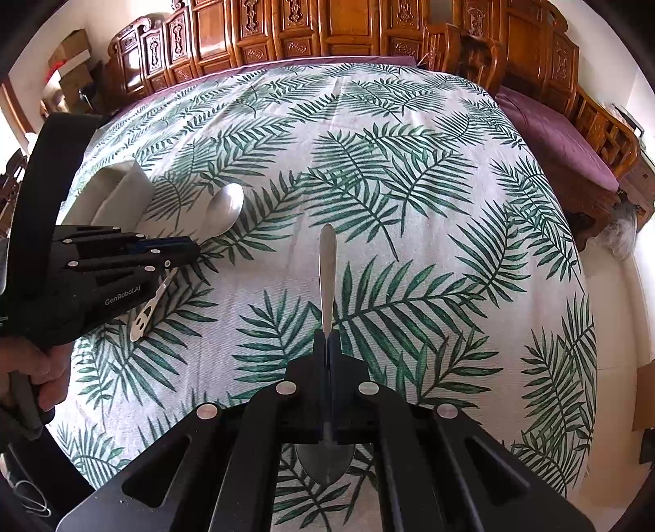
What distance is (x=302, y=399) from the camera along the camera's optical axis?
7.7cm

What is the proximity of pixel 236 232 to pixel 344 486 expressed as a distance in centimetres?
20.6

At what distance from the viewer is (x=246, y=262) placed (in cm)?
18.9

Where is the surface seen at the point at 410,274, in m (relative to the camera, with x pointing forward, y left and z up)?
(0.174, -0.061, 0.001)

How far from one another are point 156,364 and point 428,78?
0.617 metres

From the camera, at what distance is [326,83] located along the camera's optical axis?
0.356 metres

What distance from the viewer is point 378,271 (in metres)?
0.177

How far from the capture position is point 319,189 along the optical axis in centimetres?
21.9

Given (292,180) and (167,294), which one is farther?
(292,180)

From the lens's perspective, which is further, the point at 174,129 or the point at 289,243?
the point at 174,129

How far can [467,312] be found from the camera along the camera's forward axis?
15.6 centimetres

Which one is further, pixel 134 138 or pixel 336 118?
pixel 134 138

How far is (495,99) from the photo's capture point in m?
0.439

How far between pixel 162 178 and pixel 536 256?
43.2 centimetres

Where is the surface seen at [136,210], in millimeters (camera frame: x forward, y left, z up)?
(221, 216, 75)

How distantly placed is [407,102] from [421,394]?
38.0 centimetres

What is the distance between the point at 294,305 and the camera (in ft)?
0.557
